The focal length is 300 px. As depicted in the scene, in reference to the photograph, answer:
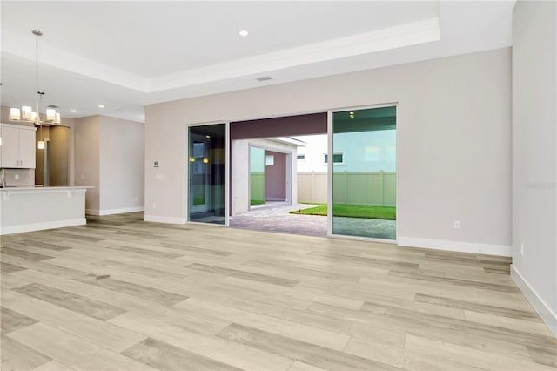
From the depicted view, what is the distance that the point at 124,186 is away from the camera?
991 cm

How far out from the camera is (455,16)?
3678 mm

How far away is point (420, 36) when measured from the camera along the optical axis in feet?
14.1

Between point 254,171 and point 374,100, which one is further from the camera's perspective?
point 254,171

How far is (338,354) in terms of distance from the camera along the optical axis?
184 cm

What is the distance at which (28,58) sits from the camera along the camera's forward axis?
4.88 meters

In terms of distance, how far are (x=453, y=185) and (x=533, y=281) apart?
87.9 inches

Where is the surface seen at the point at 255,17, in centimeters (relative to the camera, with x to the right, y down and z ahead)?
(-32, -232, 421)

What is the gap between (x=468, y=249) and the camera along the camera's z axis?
14.9 feet

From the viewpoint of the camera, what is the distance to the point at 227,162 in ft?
23.1

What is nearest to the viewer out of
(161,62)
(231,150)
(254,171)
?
(161,62)

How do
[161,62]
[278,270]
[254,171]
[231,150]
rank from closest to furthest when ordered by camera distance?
[278,270] < [161,62] < [231,150] < [254,171]

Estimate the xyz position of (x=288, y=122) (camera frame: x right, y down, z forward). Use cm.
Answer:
(27, -170, 815)

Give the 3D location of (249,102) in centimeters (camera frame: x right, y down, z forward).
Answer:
(-62, -176, 644)

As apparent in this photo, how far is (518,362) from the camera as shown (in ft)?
5.79

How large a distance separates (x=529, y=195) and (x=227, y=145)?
5560 millimetres

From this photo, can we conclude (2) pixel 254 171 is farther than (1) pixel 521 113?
Yes

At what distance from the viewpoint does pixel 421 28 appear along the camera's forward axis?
4.30 metres

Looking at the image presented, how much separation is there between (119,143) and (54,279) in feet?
24.7

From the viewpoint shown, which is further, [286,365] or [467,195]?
[467,195]

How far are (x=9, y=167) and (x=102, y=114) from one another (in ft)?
8.86

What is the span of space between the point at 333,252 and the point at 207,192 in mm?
3909

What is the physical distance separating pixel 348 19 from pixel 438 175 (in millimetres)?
2695
